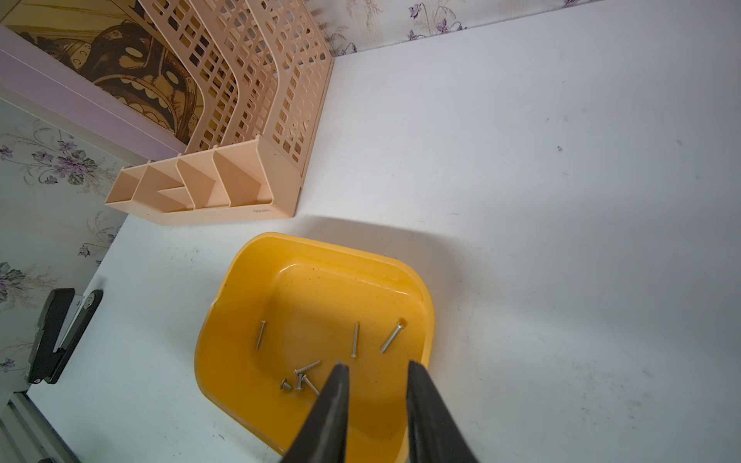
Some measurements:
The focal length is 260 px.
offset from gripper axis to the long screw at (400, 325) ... right 2.8 cm / down 11.2 cm
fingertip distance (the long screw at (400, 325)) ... 17.7 cm
